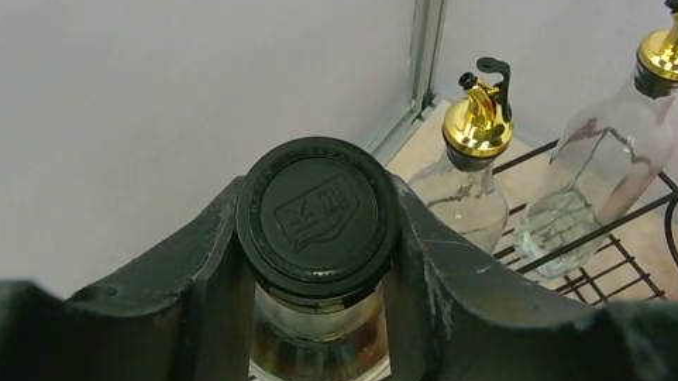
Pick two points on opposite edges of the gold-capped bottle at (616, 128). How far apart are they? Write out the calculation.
Real size ≈ 6.2 cm
Edge pixels: (590, 107), (663, 165)
Size in pixels = sqrt((663 - 590)^2 + (165 - 107)^2) = 93 px
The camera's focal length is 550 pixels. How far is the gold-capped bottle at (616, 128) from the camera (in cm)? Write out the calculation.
Depth = focal length * real size / size in pixels = 550 * 6.2 / 93 = 36.7 cm
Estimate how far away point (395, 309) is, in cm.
11.3
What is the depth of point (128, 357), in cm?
5.1
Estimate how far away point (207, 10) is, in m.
0.40
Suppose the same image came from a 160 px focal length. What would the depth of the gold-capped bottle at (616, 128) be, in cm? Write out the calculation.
Depth = focal length * real size / size in pixels = 160 * 6.2 / 93 = 10.7 cm
